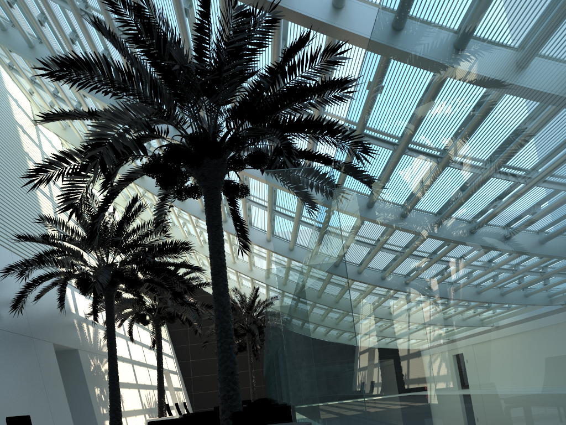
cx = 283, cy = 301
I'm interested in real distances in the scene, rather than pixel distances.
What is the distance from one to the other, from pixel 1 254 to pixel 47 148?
9.54 metres

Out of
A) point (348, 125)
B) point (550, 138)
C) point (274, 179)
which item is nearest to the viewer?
point (550, 138)

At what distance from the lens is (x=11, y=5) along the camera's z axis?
1222cm

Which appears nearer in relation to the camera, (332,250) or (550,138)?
(550,138)

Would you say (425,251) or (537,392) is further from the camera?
(425,251)

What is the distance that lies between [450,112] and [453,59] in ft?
0.50

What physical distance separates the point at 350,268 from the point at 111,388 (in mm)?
10222

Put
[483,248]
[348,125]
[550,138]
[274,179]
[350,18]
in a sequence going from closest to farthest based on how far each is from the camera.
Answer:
[550,138], [483,248], [348,125], [274,179], [350,18]

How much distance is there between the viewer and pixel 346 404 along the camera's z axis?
3.28 meters

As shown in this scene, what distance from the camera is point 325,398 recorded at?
10.8ft

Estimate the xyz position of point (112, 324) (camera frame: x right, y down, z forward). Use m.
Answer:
(-4.40, 0.57, 12.42)

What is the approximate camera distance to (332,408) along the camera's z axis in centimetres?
327

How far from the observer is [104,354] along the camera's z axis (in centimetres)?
1870

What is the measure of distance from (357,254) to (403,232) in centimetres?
94

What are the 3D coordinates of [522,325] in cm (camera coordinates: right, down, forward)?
(62, 6, 125)

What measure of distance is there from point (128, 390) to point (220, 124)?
15240 mm

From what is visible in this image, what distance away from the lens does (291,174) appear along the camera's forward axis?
3578 millimetres

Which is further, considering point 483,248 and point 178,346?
point 178,346

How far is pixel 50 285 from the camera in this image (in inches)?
518

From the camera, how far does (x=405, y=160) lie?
1.99 metres

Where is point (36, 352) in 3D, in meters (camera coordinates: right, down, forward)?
(-6.56, 1.33, 12.80)

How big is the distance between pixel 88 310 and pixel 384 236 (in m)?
17.0

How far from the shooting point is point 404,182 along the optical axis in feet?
6.69
